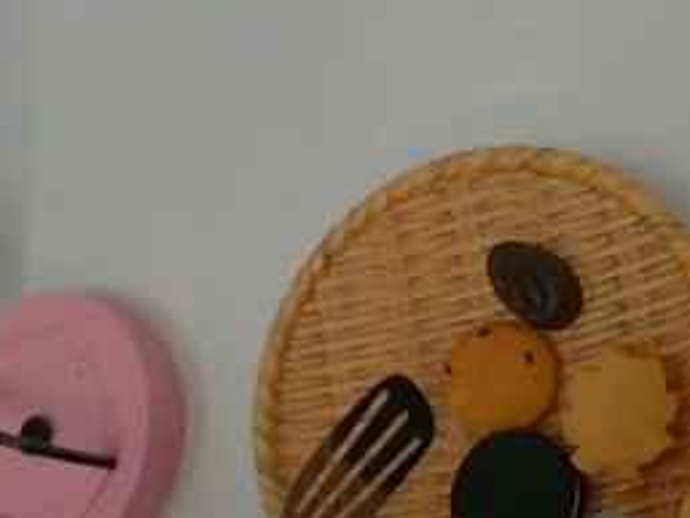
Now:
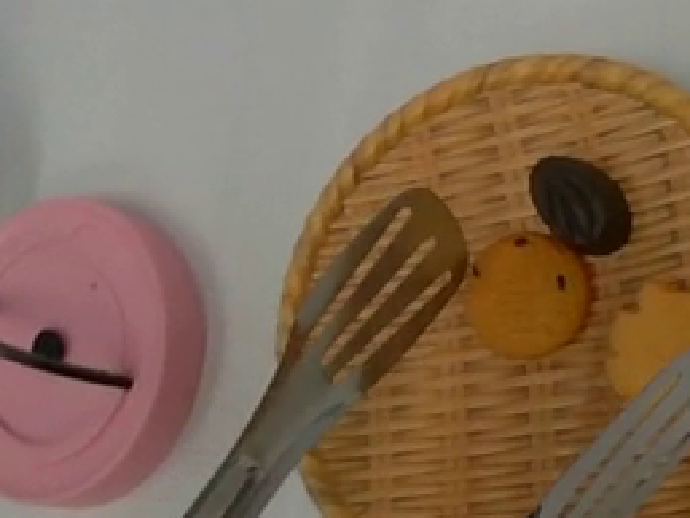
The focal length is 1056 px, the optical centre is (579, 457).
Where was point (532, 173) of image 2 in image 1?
[489, 256]
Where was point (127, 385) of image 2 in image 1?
[111, 465]
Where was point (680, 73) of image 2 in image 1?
[621, 159]
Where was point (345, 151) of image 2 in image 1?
[315, 241]
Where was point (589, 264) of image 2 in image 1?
[549, 337]
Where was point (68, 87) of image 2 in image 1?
[53, 190]
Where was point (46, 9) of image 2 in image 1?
[33, 119]
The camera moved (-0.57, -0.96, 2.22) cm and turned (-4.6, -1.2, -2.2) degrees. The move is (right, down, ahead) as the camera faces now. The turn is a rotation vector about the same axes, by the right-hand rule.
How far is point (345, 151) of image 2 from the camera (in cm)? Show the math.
In image 1: (315, 241)
Lens distortion: small
Corrected for the turn = (315, 241) rotated by (4.6, 1.2, 2.2) degrees = (344, 143)
Disparity in y = 143 - 151 = -8 px, too small to triangulate
Depth ≈ 38.4 cm
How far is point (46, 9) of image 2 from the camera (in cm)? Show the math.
In image 1: (33, 119)
Lens distortion: too large to triangulate
Depth ≈ 44.8 cm
